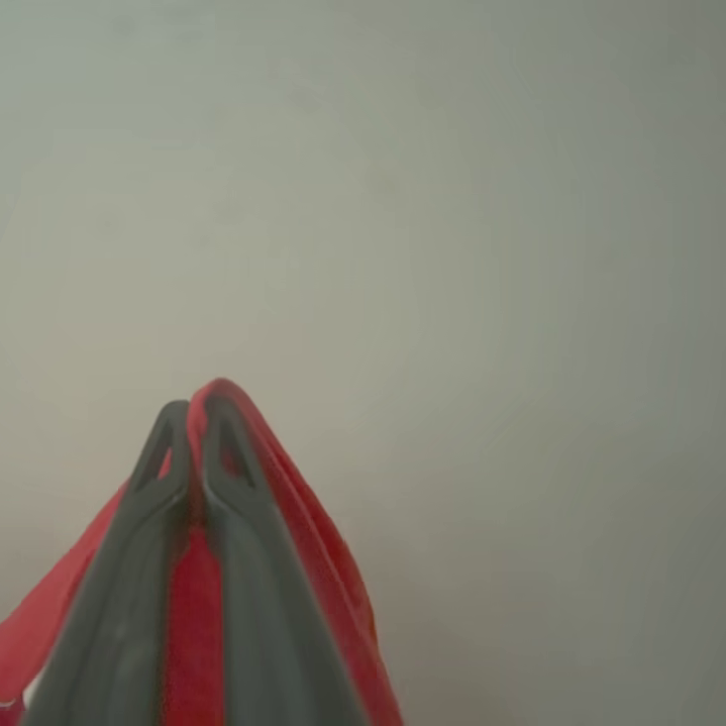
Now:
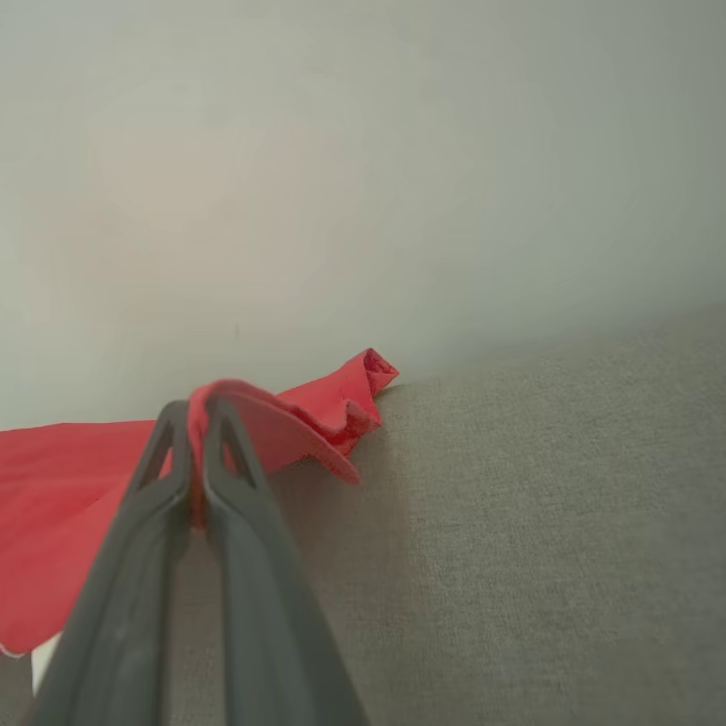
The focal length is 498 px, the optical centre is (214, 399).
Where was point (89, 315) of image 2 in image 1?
out of view
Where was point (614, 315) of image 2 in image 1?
out of view
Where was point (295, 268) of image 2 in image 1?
out of view
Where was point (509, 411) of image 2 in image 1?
out of view
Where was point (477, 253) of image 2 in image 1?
out of view
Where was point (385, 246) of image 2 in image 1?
out of view
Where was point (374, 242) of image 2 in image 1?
out of view
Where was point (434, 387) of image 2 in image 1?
out of view
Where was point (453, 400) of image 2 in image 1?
out of view
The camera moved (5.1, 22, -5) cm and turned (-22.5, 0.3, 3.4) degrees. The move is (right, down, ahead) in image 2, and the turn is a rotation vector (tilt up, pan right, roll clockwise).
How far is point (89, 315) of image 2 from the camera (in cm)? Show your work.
Match in image 1: out of view, so can't triangulate
Depth ≈ 50.6 cm
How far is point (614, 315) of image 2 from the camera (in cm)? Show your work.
Match in image 1: out of view, so can't triangulate
Depth ≈ 39.9 cm
